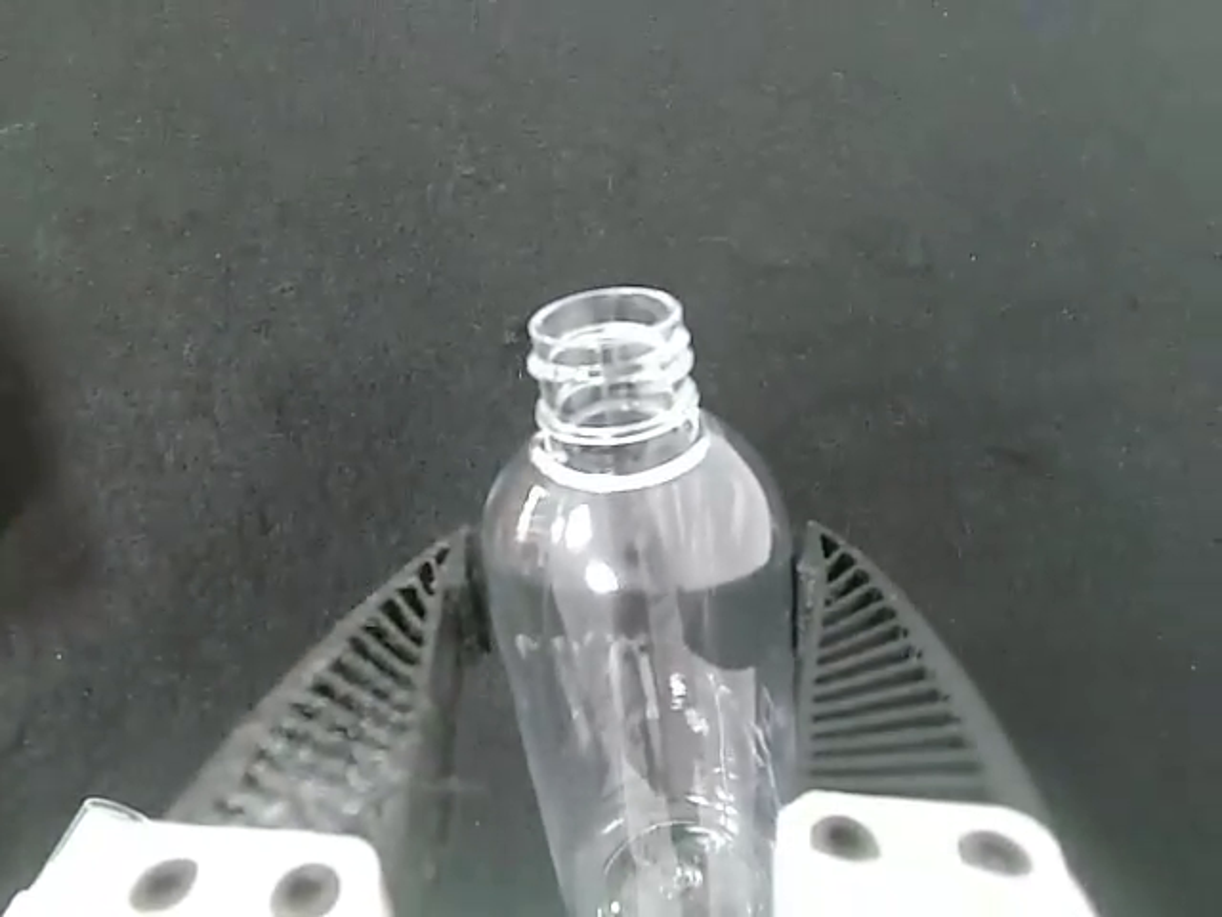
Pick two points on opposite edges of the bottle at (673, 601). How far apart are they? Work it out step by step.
Physical size ≈ 4.2 cm
Edge pixels: (490, 604), (792, 600)
Size in pixels = √((792 − 490)² + (604 − 600)²) = 302 px
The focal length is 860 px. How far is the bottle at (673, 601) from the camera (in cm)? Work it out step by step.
Distance = focal length × physical size / size in pixels = 860 × 4.2 / 302 = 12.0 cm
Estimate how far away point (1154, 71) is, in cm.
28.5
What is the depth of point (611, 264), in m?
0.275
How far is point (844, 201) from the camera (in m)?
0.277
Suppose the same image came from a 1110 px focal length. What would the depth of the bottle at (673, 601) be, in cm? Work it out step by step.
Distance = focal length × physical size / size in pixels = 1110 × 4.2 / 302 = 15.4 cm
